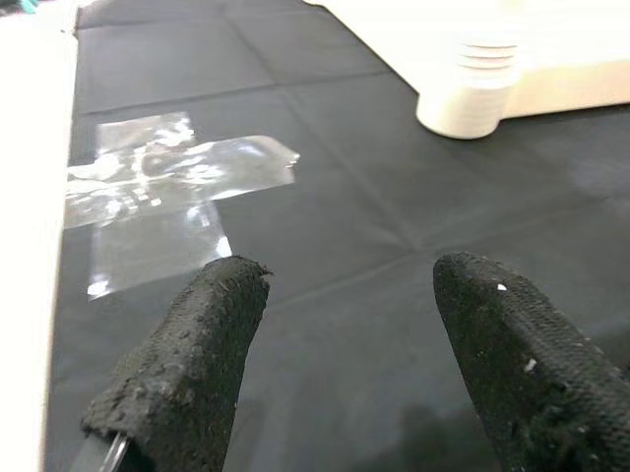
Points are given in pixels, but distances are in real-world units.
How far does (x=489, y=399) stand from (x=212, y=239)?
0.478 feet

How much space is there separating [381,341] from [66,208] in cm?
17.0

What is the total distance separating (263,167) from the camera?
0.760 feet

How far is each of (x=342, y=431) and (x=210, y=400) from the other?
82 millimetres

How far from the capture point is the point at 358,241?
199 millimetres

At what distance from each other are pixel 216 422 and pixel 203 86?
0.29 meters

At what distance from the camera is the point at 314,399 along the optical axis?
0.465ft

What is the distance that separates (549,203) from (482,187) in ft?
0.12

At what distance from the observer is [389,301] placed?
17.4 centimetres

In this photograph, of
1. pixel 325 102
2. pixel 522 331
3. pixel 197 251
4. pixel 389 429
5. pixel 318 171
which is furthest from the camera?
pixel 325 102

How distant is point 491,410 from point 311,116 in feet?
0.78

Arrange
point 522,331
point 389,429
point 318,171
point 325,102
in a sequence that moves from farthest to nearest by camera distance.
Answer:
point 325,102 > point 318,171 > point 389,429 > point 522,331

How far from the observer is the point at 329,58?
356 mm

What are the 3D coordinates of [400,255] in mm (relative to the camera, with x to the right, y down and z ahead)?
(39, 7, 193)

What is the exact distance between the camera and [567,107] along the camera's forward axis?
283mm

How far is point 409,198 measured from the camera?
223 mm

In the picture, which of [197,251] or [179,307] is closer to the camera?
[179,307]

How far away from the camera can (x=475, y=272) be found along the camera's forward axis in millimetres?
82

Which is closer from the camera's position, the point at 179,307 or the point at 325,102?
the point at 179,307

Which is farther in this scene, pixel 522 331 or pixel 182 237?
pixel 182 237

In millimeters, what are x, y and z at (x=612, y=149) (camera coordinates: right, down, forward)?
(193, -60, 263)

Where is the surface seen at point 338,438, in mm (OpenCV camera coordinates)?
(6, 65, 133)

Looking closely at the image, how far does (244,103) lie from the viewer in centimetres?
28.9
